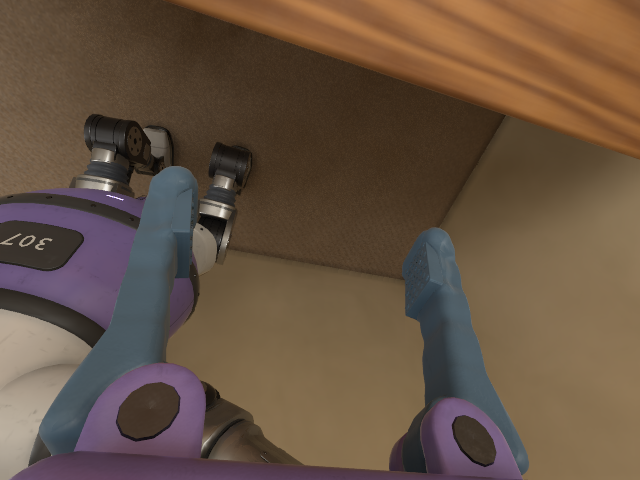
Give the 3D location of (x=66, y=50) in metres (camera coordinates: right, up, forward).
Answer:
(-0.904, 0.676, 1.019)

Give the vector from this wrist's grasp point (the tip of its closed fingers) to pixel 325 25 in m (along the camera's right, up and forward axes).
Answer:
(0.012, 0.310, 0.288)

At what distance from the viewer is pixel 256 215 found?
1.446m

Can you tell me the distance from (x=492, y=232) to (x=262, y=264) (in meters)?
1.094

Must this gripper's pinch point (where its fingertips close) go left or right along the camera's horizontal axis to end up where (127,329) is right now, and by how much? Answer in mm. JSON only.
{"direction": "left", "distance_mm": 37}

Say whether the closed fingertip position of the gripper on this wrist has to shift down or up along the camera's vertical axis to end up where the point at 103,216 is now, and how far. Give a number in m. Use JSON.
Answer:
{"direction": "up", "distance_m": 0.033}

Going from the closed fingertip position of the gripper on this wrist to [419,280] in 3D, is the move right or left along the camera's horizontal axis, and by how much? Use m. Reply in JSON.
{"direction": "right", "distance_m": 0.045}

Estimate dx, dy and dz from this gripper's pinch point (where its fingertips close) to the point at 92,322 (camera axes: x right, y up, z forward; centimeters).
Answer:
(-31.7, -12.4, 26.8)

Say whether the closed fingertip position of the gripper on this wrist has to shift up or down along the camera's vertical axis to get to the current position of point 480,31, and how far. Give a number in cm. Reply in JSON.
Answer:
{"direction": "up", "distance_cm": 31.4}

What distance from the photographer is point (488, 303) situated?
1.145m

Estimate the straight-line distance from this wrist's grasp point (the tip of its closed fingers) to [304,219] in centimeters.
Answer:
134.8

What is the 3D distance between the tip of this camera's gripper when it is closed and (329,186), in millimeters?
1272

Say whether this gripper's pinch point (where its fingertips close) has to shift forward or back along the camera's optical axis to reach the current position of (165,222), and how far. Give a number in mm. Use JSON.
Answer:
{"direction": "back", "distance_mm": 44}

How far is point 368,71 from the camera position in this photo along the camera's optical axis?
1.116 m

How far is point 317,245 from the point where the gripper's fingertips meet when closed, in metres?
1.442

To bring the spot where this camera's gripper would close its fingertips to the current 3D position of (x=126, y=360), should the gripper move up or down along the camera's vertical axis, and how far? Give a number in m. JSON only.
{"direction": "down", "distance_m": 0.031}

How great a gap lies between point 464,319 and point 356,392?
44.63 inches

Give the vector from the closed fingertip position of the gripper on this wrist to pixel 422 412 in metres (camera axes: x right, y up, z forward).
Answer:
(0.030, -0.051, -0.063)

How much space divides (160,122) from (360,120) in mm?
829

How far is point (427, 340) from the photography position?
101mm
